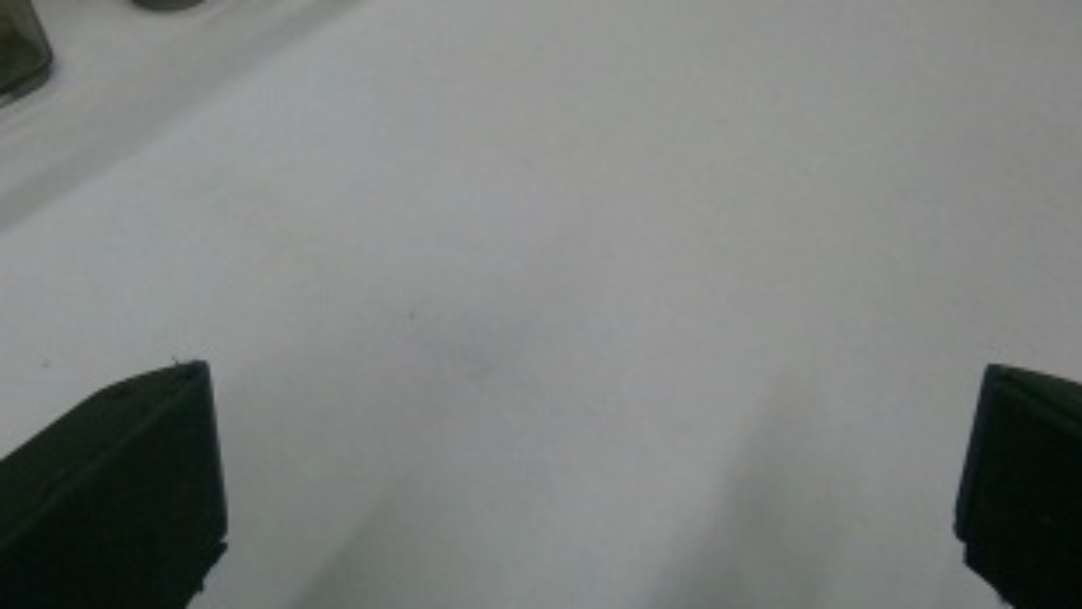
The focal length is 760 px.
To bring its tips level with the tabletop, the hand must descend 2.3 centimetres.
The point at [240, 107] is 0.0 centimetres above the tabletop.
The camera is 11.6 centimetres above the tabletop.
